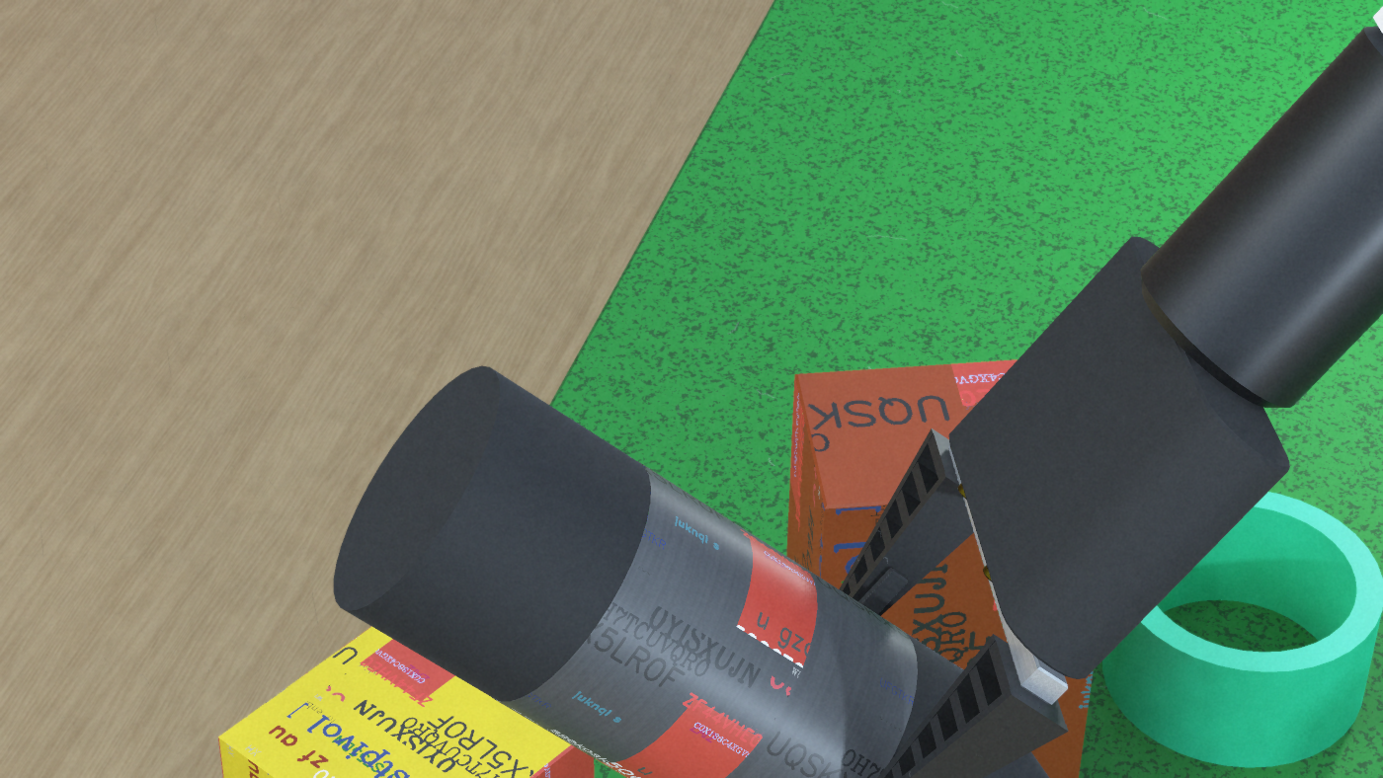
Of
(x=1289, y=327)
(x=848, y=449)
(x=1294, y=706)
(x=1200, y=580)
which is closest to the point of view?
(x=1289, y=327)

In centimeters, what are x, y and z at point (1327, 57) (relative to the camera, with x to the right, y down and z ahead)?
(29.7, -15.5, 144.1)

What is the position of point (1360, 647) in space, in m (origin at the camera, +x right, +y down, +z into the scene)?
(0.234, 0.090, 1.077)

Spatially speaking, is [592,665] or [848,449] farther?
[848,449]

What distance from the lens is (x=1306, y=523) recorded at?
1122 mm

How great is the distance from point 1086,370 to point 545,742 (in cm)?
22.3

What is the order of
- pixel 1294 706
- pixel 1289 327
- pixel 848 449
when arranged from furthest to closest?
pixel 1294 706 > pixel 848 449 > pixel 1289 327

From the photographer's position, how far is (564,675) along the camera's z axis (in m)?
0.645

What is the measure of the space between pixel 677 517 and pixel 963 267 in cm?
67.5

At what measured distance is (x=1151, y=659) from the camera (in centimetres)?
108.4

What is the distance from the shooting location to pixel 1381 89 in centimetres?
61.4

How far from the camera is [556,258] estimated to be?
249.2 centimetres

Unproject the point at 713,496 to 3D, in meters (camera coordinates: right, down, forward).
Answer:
(0.009, 0.042, 1.201)

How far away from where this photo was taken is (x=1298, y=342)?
63.0 cm

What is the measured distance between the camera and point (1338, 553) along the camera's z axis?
3.653ft

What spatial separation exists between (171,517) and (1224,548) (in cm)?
124.8

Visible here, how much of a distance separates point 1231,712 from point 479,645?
0.498 metres

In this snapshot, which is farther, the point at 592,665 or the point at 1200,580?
the point at 1200,580

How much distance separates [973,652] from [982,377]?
0.089 meters

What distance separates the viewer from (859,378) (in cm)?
99.5

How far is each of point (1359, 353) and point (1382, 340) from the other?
0.014m

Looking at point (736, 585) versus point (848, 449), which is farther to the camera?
point (848, 449)

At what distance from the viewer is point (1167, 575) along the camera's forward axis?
626 mm
